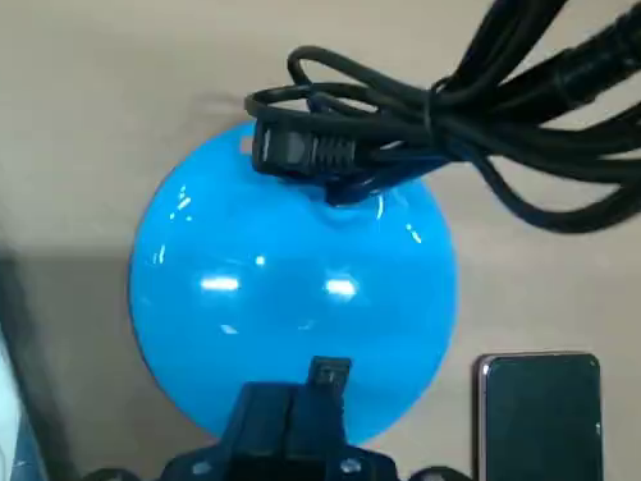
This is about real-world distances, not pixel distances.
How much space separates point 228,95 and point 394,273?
102 millimetres

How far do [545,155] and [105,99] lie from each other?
0.163 metres

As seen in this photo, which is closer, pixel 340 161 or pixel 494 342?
pixel 340 161

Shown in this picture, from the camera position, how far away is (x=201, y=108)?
0.203 metres

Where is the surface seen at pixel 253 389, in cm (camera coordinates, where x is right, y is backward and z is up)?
(-1.8, -13.5, -4.1)

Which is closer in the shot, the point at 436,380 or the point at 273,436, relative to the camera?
the point at 273,436

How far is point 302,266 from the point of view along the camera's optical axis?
198 mm

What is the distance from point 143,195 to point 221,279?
0.147 ft

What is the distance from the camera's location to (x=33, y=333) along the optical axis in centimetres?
17.4

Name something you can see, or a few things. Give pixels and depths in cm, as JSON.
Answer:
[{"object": "smartphone", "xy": [544, 438], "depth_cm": 23.8}]

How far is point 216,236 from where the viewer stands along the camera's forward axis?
0.188 m

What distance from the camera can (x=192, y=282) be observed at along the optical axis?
0.603 feet

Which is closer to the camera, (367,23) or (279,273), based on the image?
(279,273)

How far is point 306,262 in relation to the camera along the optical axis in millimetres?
199

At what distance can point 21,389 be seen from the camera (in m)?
0.170

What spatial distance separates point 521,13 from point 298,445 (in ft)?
0.316

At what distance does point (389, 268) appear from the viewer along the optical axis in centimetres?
21.1

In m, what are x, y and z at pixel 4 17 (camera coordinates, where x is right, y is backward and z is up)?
(-0.114, -0.181, 0.081)
